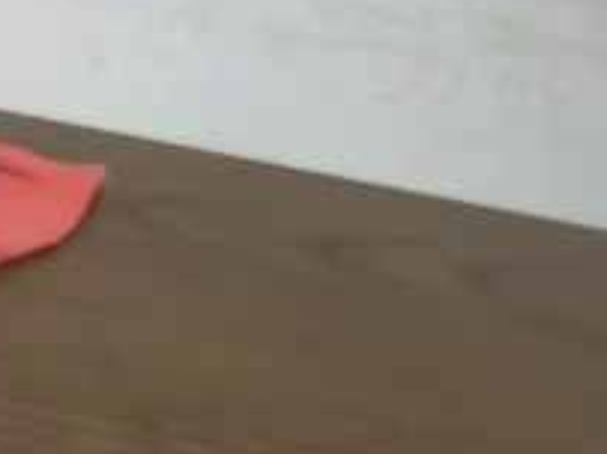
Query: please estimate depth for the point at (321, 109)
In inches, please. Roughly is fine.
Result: 25 inches.
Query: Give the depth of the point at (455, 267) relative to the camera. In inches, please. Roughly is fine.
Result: 24 inches.
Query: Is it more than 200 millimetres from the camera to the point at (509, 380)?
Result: Yep.
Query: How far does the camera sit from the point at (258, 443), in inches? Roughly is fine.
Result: 15 inches.
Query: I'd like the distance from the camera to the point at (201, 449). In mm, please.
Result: 377 millimetres.
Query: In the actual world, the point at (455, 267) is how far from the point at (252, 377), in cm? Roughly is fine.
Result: 20 centimetres.
